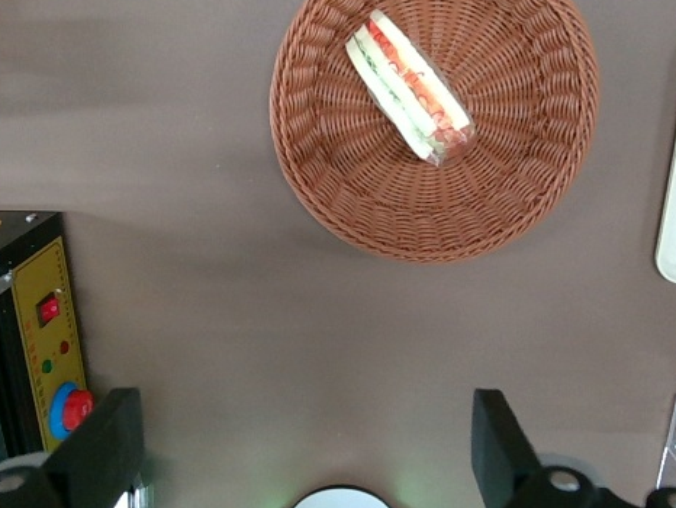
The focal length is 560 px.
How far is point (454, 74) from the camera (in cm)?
52.5
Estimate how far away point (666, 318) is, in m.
0.629
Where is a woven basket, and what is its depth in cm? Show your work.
Pixel: (505, 35)
Edge pixels: (271, 97), (596, 97)
Apparent span = 596 - 271 = 325 px
True span ≈ 28.8 cm
Depth = focal length · true span / apparent span = 560 · 28.8 / 325 = 49.6 cm
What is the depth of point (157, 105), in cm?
56.1
